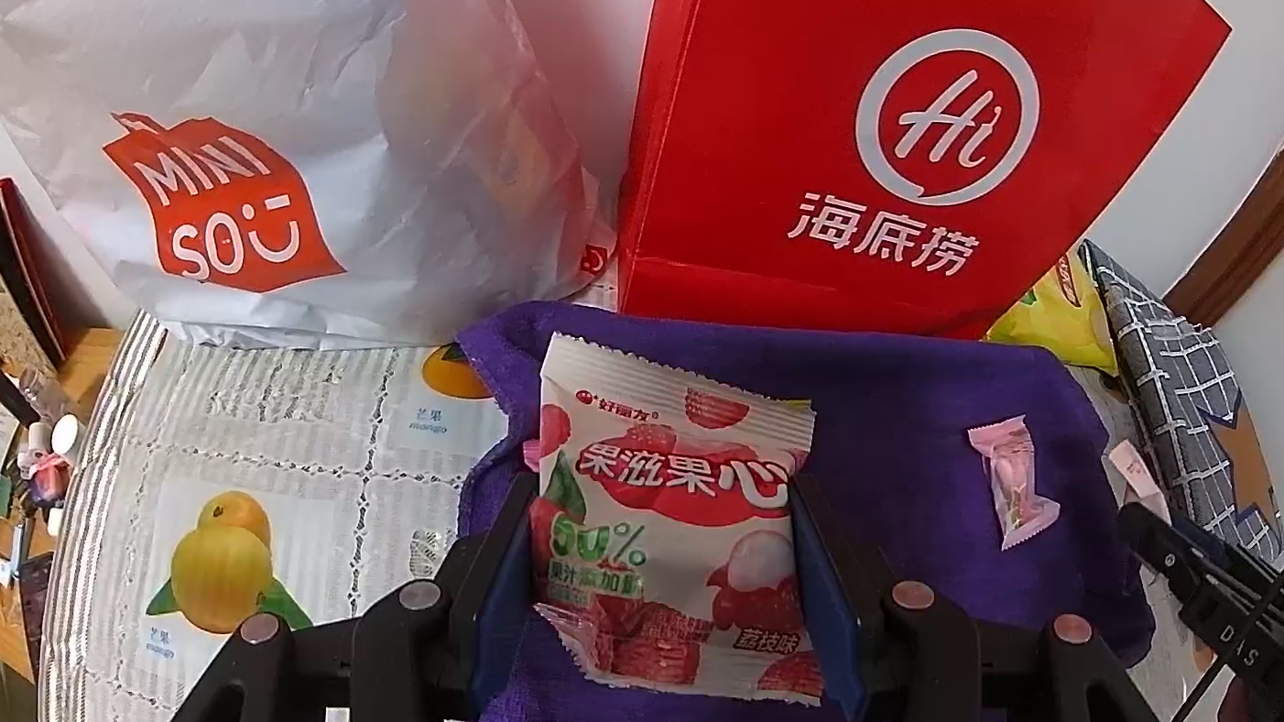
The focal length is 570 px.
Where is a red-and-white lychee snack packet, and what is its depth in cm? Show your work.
Pixel: (661, 516)
Edges: (530, 522), (789, 515)
Apparent size = √((789 − 530)² + (522 − 515)²) = 259 px
Actual size ≈ 4.8 cm
Distance = focal length × actual size ÷ apparent size = 570 × 4.8 ÷ 259 = 10.6 cm
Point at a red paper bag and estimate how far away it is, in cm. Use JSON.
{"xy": [915, 57], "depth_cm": 17.1}
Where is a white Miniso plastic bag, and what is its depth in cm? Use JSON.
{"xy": [249, 40], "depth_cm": 9.9}
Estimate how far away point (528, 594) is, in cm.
9.3
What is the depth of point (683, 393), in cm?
11.6
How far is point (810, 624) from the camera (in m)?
0.087
